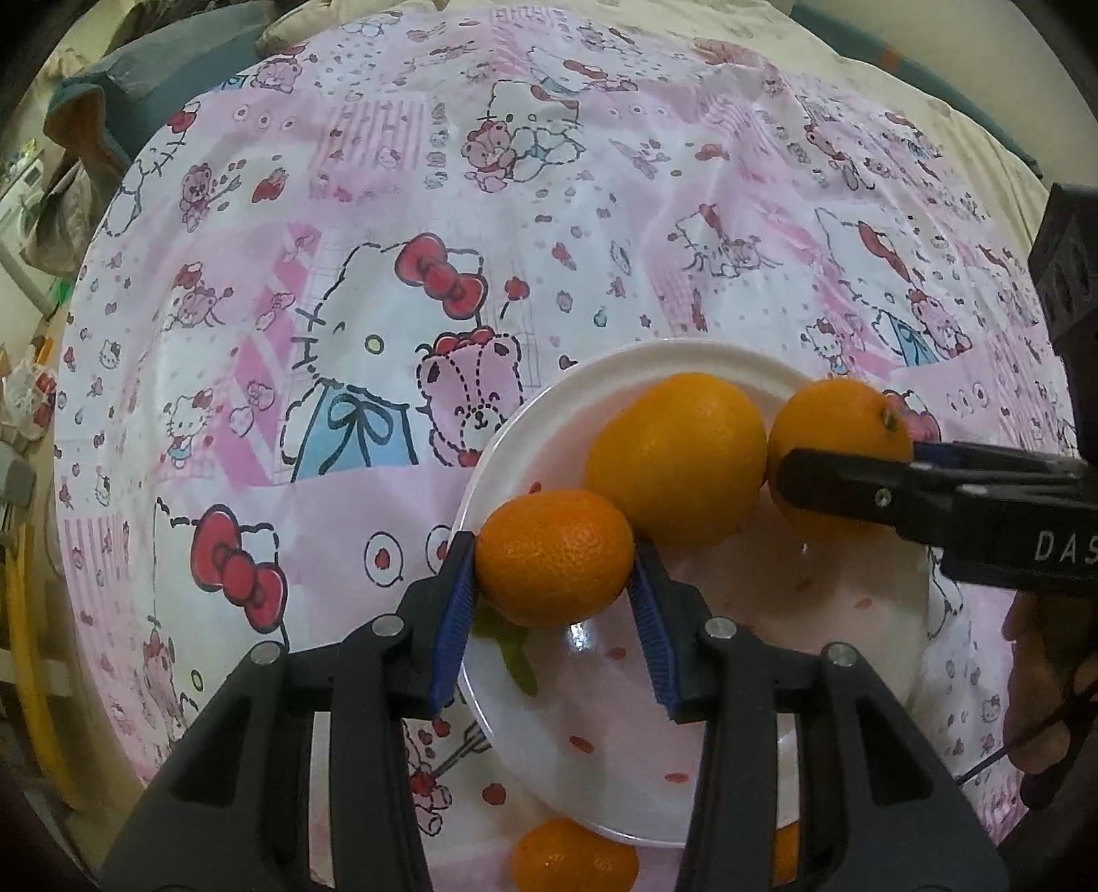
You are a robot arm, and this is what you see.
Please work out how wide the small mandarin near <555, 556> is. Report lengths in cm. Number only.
4
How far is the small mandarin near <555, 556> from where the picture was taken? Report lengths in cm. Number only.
10
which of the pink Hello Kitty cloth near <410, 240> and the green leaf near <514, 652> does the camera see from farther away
pink Hello Kitty cloth
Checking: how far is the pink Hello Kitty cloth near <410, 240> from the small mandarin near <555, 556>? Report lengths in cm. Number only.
18
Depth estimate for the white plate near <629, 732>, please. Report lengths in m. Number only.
0.12
